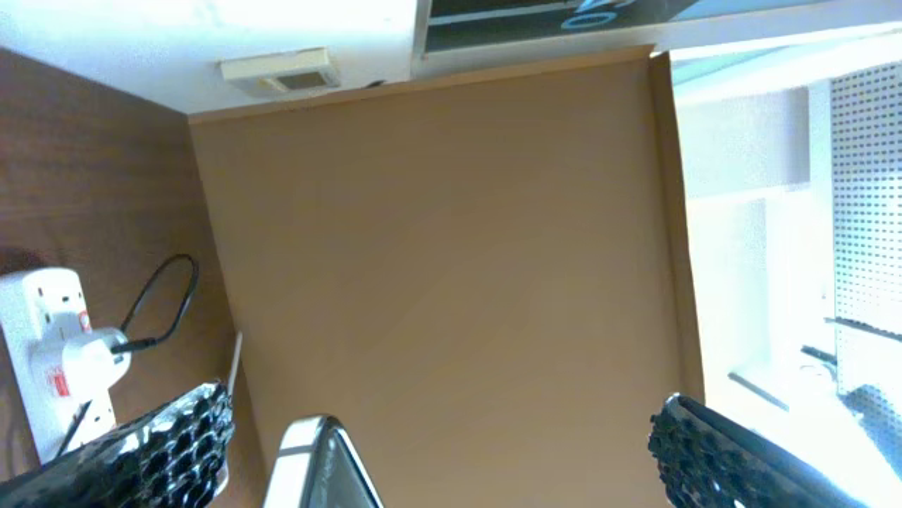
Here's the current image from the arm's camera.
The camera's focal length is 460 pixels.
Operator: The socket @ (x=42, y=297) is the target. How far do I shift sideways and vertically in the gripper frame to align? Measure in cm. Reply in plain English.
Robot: The in-plane displacement from the gripper axis to the socket @ (x=42, y=297) amounts to 32.4 centimeters left and 11.6 centimeters down.
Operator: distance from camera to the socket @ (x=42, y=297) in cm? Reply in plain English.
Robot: The camera sees the socket @ (x=42, y=297) at a depth of 35.9 centimeters.
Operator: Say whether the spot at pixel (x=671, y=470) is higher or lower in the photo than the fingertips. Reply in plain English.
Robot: In the photo, the spot at pixel (x=671, y=470) appears lower than the fingertips.
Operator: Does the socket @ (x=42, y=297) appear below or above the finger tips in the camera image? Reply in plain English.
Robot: The socket @ (x=42, y=297) appears above the finger tips in the camera image.
